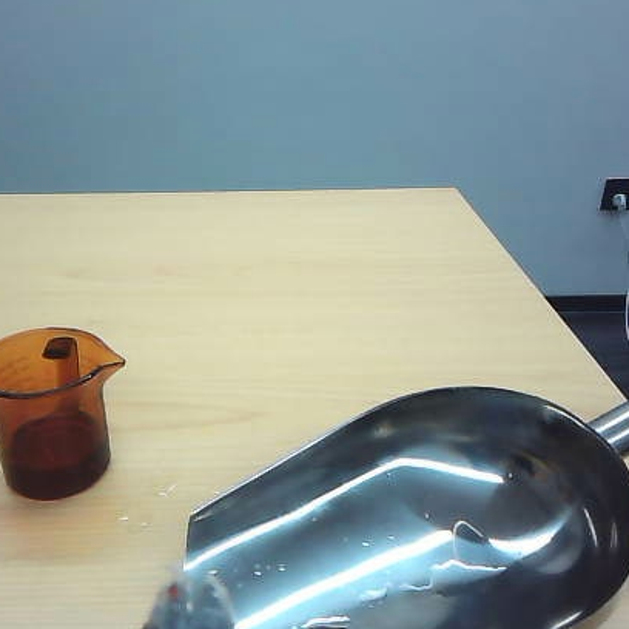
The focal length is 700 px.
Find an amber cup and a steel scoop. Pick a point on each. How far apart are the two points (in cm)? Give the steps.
Amber cup: at (47, 412), depth ≈ 29.8 cm
Steel scoop: at (437, 526), depth ≈ 27.5 cm
Gap across the image ≈ 16.5 cm
Depth gap = 29.8 - 27.5 = 2.3 cm
Total distance = √(gap across the image² + depth gap²) = √(16.5² + 2.3²) = 16.7 cm
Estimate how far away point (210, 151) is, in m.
1.815
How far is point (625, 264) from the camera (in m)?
2.037
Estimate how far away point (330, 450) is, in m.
0.300
